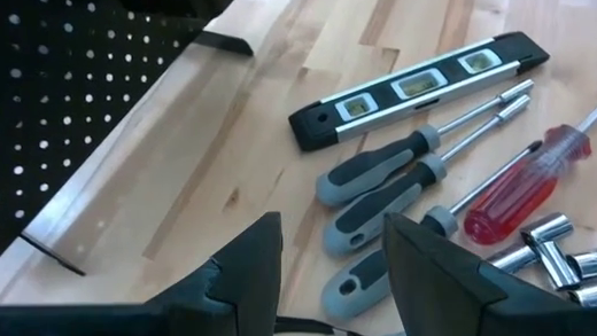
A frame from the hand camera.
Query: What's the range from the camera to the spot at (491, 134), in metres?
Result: roughly 0.29 metres
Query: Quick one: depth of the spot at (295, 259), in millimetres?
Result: roughly 267 millimetres
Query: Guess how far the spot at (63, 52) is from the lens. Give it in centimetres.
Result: roughly 28 centimetres
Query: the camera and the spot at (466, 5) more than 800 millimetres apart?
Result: nope
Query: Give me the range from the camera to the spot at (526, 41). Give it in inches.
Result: roughly 13 inches
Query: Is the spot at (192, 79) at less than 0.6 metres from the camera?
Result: yep
